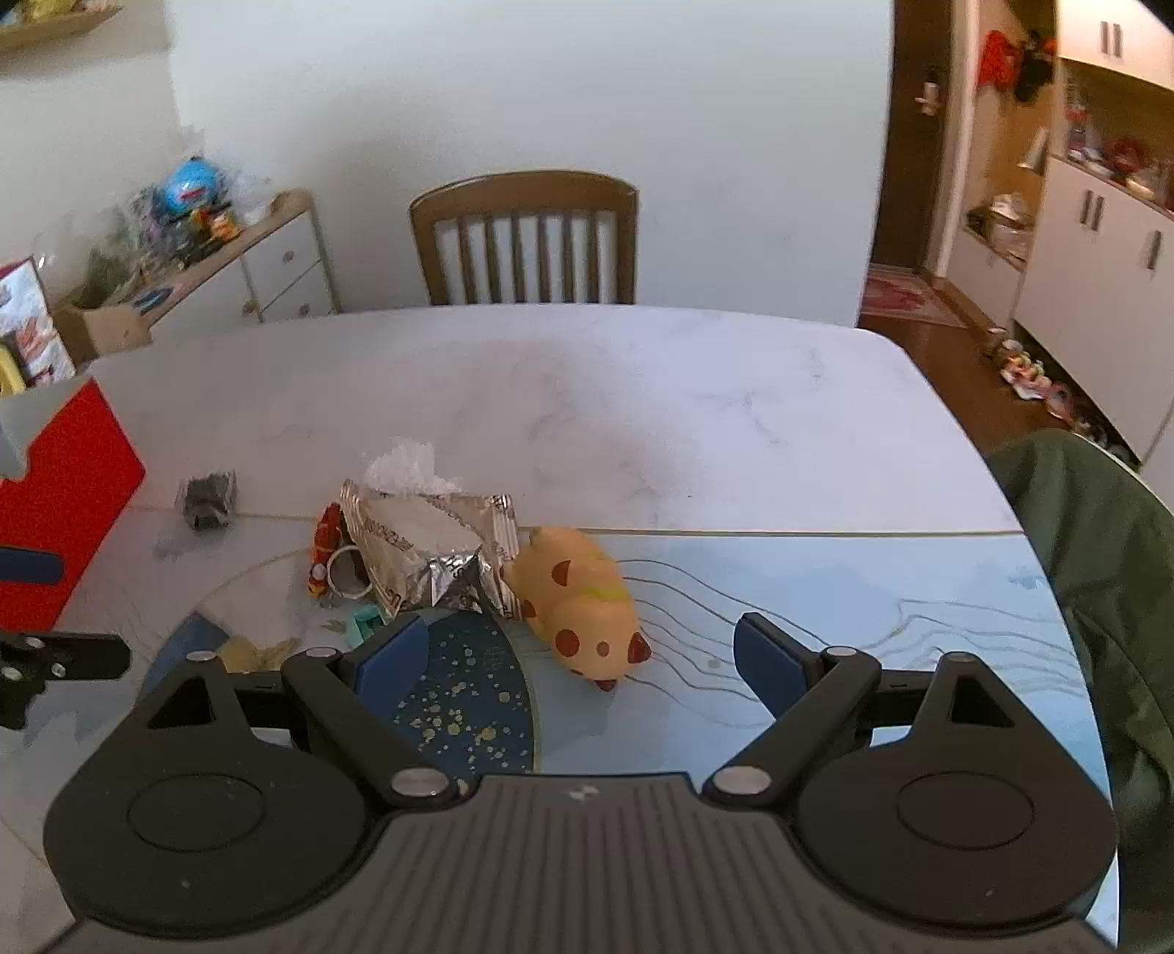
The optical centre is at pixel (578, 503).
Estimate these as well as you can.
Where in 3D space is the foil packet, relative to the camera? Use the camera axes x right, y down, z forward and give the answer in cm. (-7.0, 2.7, 24.4)
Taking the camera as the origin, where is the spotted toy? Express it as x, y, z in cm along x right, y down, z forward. (0.0, 4.6, 22.0)
